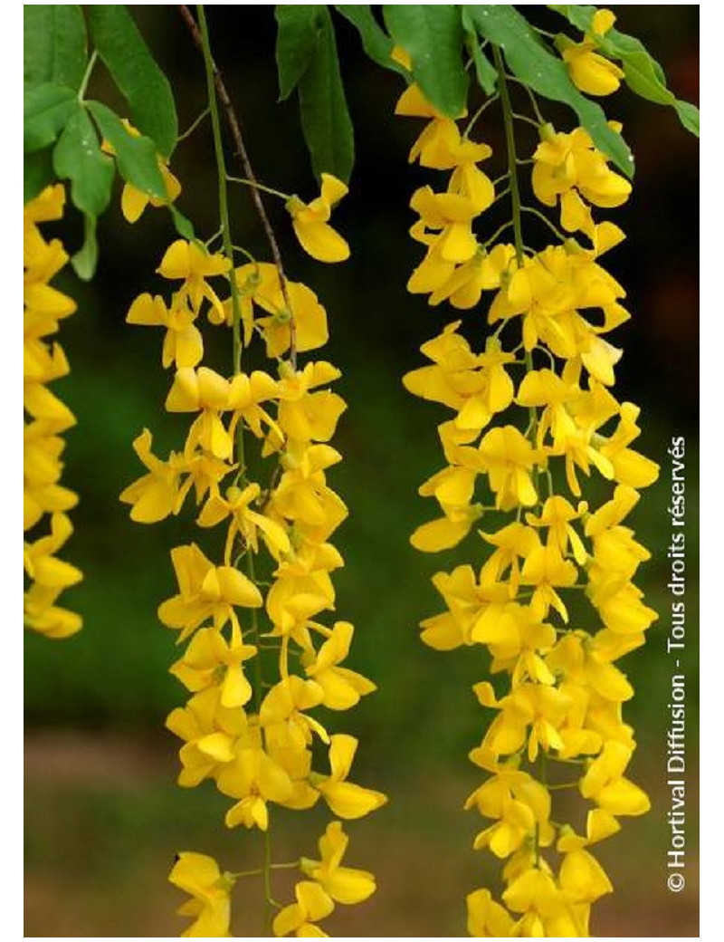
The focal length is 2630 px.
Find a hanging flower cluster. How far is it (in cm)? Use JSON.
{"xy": [536, 509], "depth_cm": 71.9}
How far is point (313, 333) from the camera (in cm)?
72.7
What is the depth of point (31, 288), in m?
0.73
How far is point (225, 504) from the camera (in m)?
0.68
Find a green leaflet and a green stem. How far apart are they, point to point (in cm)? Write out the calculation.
Green leaflet: at (326, 109), depth ≈ 75.2 cm
Green stem: at (235, 367), depth ≈ 67.7 cm
Gap across the image ≈ 8.0 cm
Depth gap = 75.2 − 67.7 = 7.5 cm
Total distance = √(gap across the image² + depth gap²) = √(8.0² + 7.5²) = 11.0 cm
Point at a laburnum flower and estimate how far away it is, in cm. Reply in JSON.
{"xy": [45, 422], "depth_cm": 73.1}
